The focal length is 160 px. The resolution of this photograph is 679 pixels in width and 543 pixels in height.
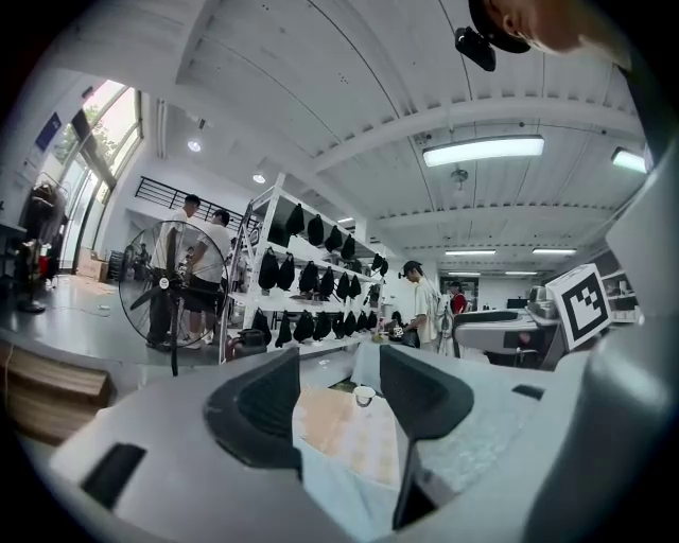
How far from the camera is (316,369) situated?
5.912 feet

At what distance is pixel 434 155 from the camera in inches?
48.43

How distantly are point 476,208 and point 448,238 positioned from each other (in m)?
1.440

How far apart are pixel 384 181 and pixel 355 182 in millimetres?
456

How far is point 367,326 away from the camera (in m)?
2.121

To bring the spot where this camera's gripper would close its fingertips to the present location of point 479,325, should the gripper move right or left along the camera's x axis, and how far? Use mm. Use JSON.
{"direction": "right", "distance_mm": 154}

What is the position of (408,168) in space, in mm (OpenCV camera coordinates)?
(916, -1374, 1881)

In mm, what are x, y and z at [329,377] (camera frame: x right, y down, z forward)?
(-142, 1274, 1676)

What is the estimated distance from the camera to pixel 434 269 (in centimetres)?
470.8

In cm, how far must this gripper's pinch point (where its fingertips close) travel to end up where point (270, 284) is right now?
105.4

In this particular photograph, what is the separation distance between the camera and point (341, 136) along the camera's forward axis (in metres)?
1.568

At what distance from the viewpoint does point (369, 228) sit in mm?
3182

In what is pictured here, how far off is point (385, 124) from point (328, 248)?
56.82 inches

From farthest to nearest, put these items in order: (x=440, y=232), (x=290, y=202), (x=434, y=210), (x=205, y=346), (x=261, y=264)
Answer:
(x=440, y=232) > (x=434, y=210) > (x=205, y=346) > (x=290, y=202) > (x=261, y=264)

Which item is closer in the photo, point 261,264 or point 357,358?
point 261,264

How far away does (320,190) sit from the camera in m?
2.277

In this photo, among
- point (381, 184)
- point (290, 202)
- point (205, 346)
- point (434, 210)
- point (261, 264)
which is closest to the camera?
point (261, 264)

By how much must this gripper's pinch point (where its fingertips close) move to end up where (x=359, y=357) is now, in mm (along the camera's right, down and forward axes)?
(196, 982, 1607)

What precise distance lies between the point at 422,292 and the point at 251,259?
5.128ft

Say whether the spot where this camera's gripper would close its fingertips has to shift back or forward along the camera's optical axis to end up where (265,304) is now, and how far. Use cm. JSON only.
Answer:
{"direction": "forward", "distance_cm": 91.9}

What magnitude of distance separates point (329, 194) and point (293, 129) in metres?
1.057

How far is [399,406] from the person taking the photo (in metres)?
0.068

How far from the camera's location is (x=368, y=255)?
2434 millimetres

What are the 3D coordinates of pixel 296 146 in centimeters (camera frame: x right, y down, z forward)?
(-57.7, -157.0, 173.1)

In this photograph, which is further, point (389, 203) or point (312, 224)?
point (389, 203)

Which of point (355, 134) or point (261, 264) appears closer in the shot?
point (261, 264)

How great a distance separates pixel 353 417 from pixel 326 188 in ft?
8.124
